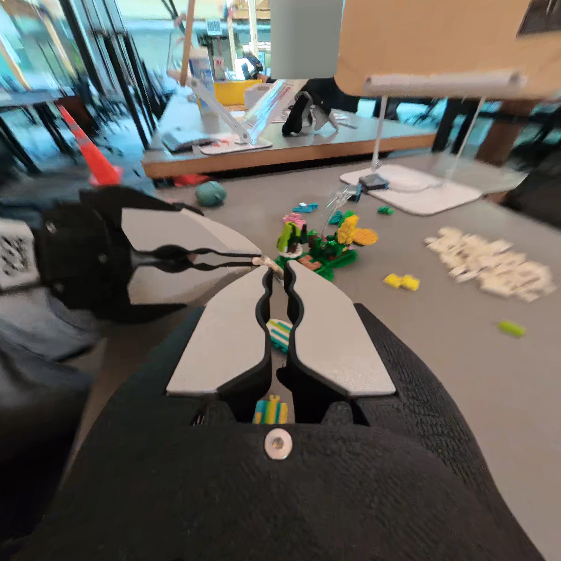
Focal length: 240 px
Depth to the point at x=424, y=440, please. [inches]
2.1in.
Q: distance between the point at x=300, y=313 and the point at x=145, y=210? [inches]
4.9in
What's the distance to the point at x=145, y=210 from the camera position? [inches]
Somewhere near 5.9in.
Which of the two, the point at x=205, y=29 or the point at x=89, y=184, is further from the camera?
The point at x=205, y=29.
